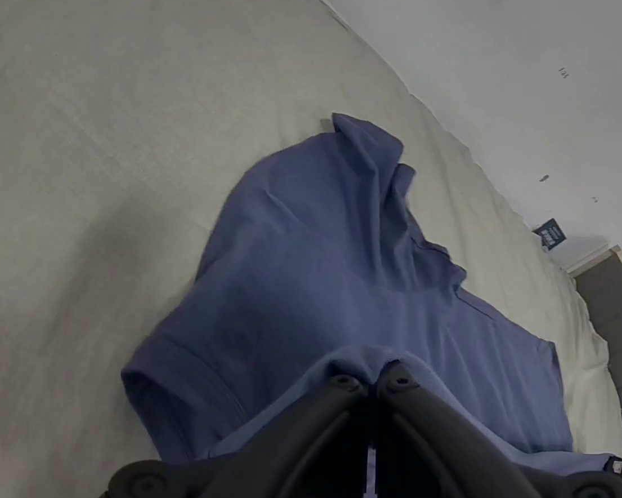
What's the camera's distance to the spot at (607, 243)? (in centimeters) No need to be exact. approx. 111 centimeters
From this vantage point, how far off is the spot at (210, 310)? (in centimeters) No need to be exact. approx. 16 centimeters
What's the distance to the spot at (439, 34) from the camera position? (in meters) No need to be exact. approx. 0.77 meters
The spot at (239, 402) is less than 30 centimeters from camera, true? yes
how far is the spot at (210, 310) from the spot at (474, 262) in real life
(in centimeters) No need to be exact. approx. 40 centimeters
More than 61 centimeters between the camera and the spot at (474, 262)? no
